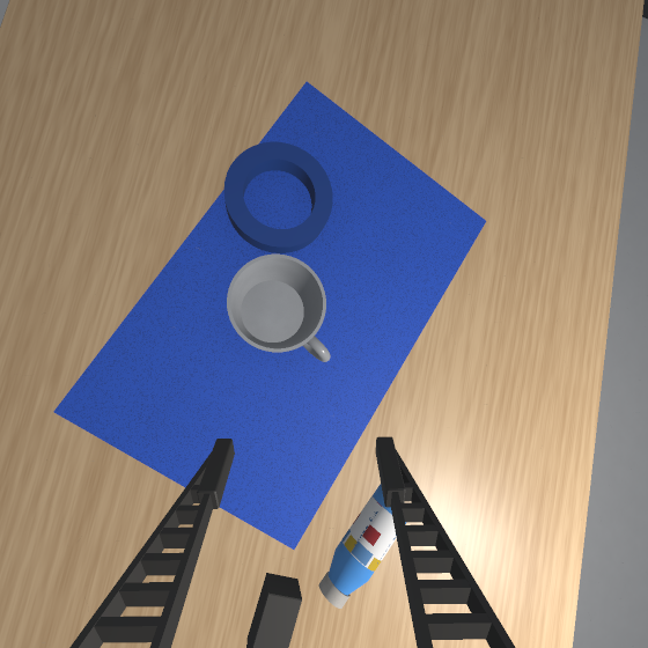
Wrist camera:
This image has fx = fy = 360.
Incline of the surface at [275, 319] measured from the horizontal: 0°
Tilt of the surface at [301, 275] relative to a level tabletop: 85°
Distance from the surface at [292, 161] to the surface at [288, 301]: 15 cm
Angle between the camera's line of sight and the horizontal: 77°
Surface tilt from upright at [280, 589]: 1°
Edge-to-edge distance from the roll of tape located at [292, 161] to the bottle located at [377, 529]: 27 cm
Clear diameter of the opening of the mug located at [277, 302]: 8 cm
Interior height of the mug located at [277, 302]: 7 cm
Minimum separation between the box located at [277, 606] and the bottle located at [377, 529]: 2 cm
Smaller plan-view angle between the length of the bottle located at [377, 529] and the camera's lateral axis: 51°
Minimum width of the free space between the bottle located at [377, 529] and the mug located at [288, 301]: 15 cm
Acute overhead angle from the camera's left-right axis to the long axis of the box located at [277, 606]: 73°
